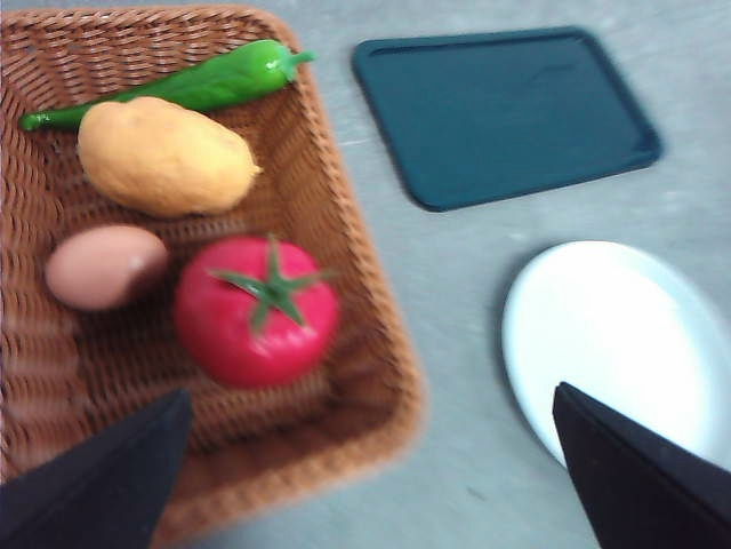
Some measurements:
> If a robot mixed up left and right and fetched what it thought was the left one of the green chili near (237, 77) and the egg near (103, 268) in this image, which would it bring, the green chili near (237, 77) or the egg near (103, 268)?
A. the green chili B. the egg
A.
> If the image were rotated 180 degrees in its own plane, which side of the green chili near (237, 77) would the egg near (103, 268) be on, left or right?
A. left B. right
B.
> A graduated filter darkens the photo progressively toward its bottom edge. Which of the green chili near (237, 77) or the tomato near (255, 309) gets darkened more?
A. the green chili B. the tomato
B.
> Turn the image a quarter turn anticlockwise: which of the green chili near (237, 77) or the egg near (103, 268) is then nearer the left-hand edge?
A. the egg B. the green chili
B.
